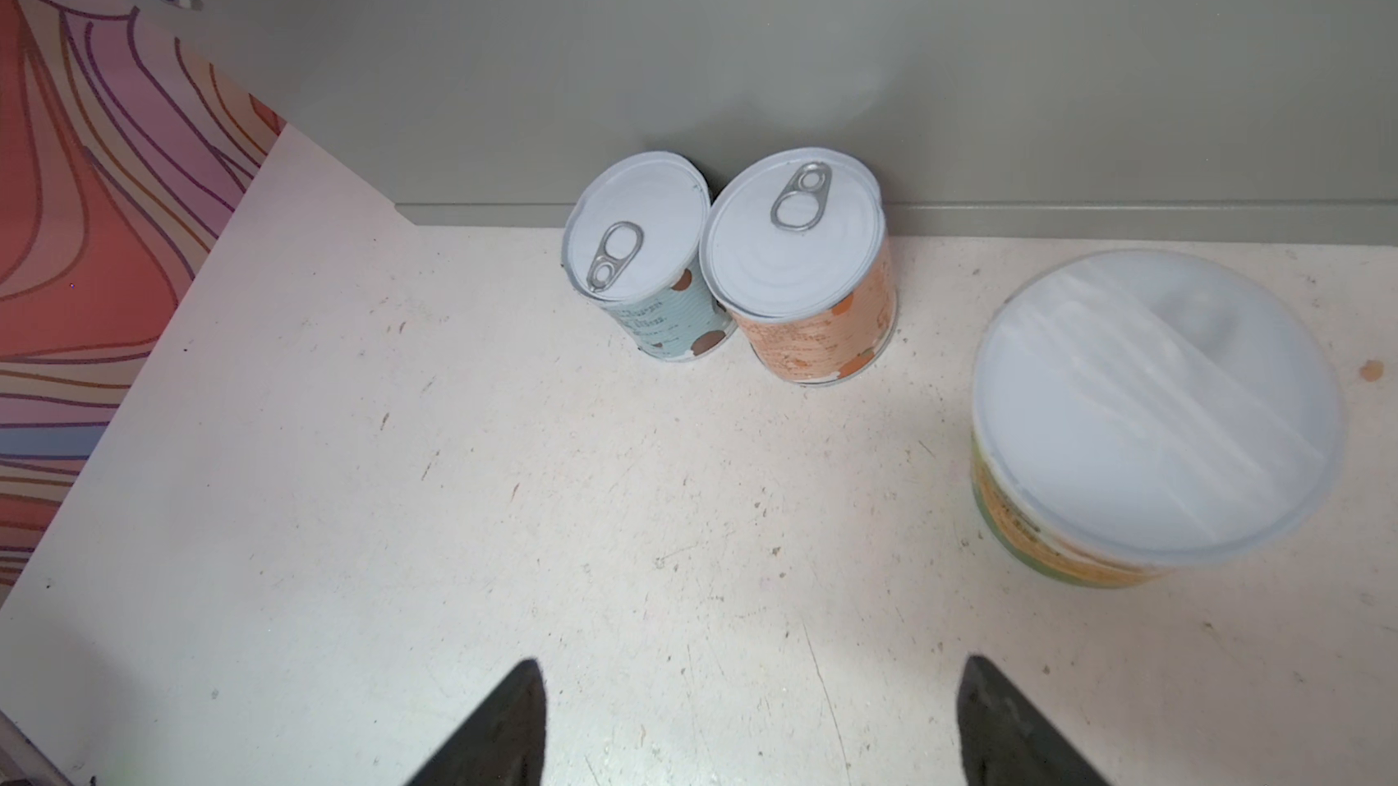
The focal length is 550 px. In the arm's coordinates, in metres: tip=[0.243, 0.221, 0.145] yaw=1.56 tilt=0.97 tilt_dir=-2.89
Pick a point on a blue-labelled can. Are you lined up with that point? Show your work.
Blue-labelled can: pixel (639, 259)
Where the gripper would land if it went straight down: (862, 670)
Offset right in the image ≈ -0.071 m
Offset up in the image ≈ 0.151 m
Image right, in the arm's axes = (cos(yaw), sin(yaw)) = (cos(1.56), sin(1.56)) = (0.011, 1.000)
Image up, in the arm's axes = (-sin(yaw), cos(yaw)) = (-1.000, 0.011)
Move = offset right × image right + offset up × image up = -0.071 × (0.011, 1.000) + 0.151 × (-1.000, 0.011) = (-0.152, -0.069) m
Target = tip + move = (0.243, 0.221) + (-0.152, -0.069) = (0.091, 0.152) m
Distance to move = √((-0.152)² + (-0.069)²) = 0.167 m
Lined up (within 0.02 m)? 0.167 ≥ 0.02, so no
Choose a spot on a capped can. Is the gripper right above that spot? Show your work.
Capped can: pixel (1154, 402)
Where the gripper would land if it went straight down: (862, 670)
Offset right in the image ≈ 0.089 m
Offset up in the image ≈ 0.055 m
Image right, in the arm's axes = (cos(yaw), sin(yaw)) = (cos(1.56), sin(1.56)) = (0.011, 1.000)
Image up, in the arm's axes = (-sin(yaw), cos(yaw)) = (-1.000, 0.011)
Move = offset right × image right + offset up × image up = 0.089 × (0.011, 1.000) + 0.055 × (-1.000, 0.011) = (-0.054, 0.090) m
Target = tip + move = (0.243, 0.221) + (-0.054, 0.090) = (0.189, 0.311) m
Distance to move = √((-0.054)² + 0.090²) = 0.105 m
Lined up (within 0.02 m)? 0.105 ≥ 0.02, so no
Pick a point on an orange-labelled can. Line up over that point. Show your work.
Orange-labelled can: pixel (797, 249)
Where the gripper would land if it went straight down: (862, 670)
Offset right in the image ≈ 0.000 m
Offset up in the image ≈ 0.138 m
Image right, in the arm's axes = (cos(yaw), sin(yaw)) = (cos(1.56), sin(1.56)) = (0.011, 1.000)
Image up, in the arm's axes = (-sin(yaw), cos(yaw)) = (-1.000, 0.011)
Move = offset right × image right + offset up × image up = 0.000 × (0.011, 1.000) + 0.138 × (-1.000, 0.011) = (-0.138, 0.002) m
Target = tip + move = (0.243, 0.221) + (-0.138, 0.002) = (0.105, 0.223) m
Distance to move = √((-0.138)² + 0.002²) = 0.138 m
Lined up already (within 0.02 m)? 0.138 ≥ 0.02, so no
